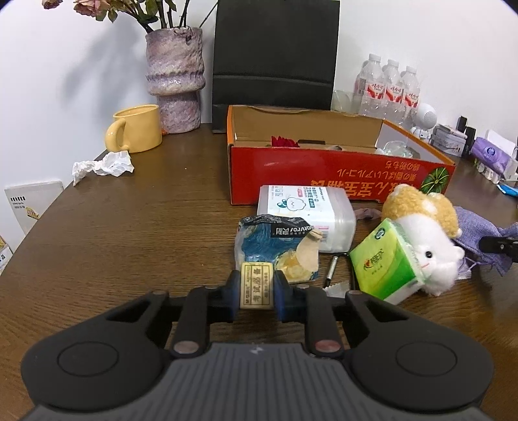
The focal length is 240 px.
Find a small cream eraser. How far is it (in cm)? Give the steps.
Pixel: (256, 274)
Opposite edges: (256, 309), (257, 262)
Size in pixels = √((257 - 256)² + (309 - 262)²) = 47 px
Real size ≈ 2.9 cm
Depth = focal length · real size / size in pixels = 240 · 2.9 / 47 = 14.8 cm
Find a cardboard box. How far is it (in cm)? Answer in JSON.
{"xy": [367, 176], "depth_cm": 26.4}
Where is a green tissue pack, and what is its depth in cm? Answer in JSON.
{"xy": [387, 268], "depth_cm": 15.9}
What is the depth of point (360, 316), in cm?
7.5
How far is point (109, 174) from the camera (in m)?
0.330
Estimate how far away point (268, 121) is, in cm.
43.5
